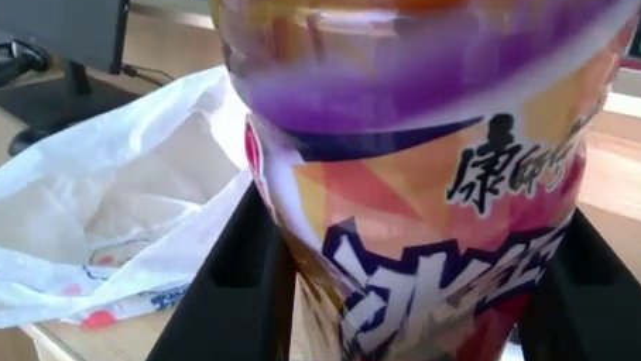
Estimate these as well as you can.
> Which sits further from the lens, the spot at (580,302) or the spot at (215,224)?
spot at (215,224)
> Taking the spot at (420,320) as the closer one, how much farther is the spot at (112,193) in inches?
14.7
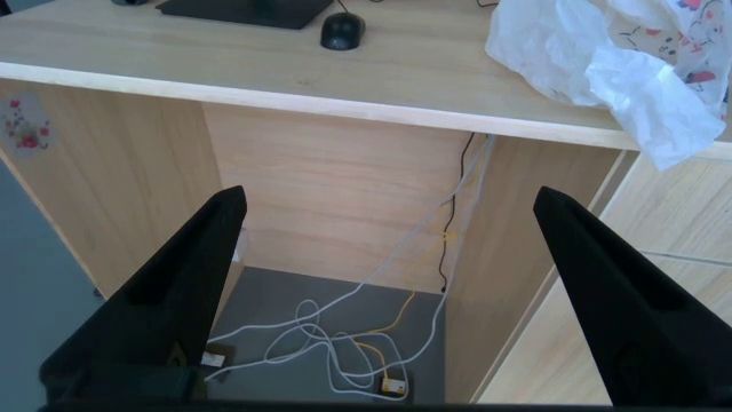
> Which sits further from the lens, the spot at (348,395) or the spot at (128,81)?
spot at (348,395)
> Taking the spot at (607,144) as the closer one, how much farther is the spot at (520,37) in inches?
2.2
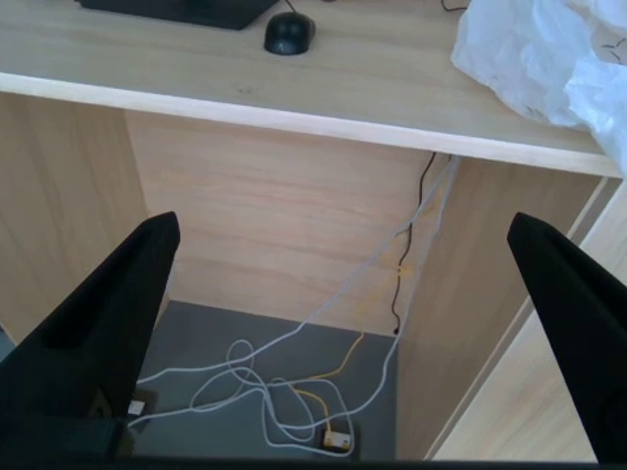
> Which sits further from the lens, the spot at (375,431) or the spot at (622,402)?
spot at (375,431)
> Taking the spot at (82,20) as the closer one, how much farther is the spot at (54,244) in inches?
10.3
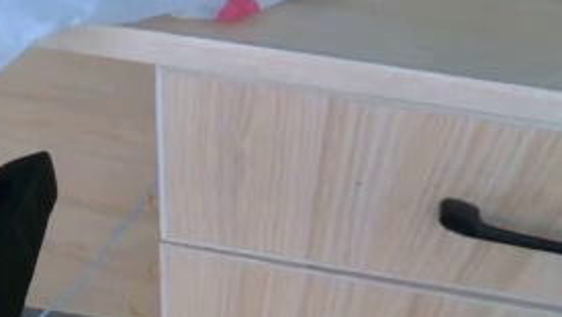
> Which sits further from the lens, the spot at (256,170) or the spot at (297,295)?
spot at (297,295)
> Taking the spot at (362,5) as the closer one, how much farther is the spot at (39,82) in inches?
22.3
